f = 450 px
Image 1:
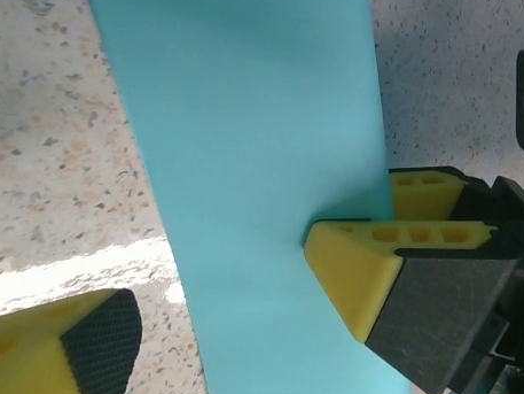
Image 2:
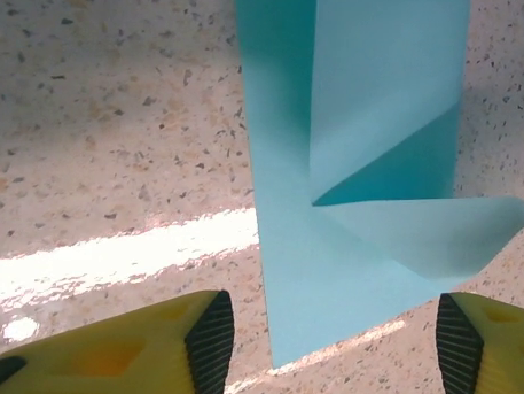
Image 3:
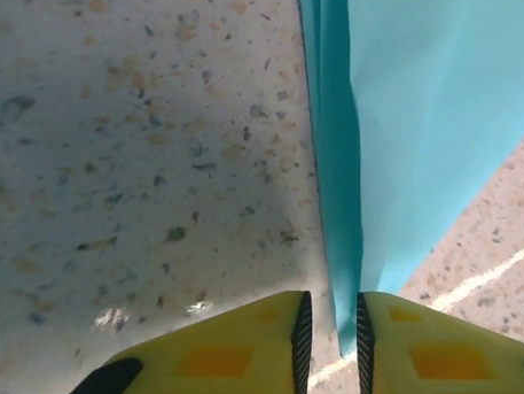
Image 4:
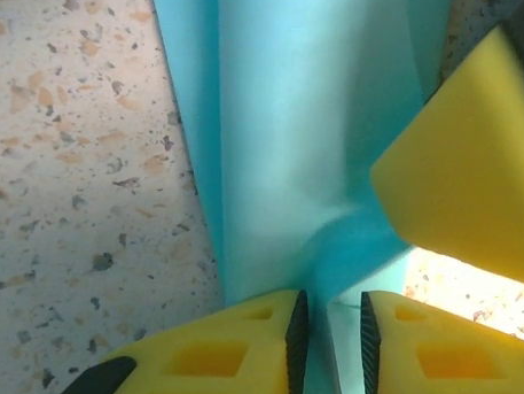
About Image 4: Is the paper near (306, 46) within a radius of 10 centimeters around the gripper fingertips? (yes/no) Yes.
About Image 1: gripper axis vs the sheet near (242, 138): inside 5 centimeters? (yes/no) Yes.
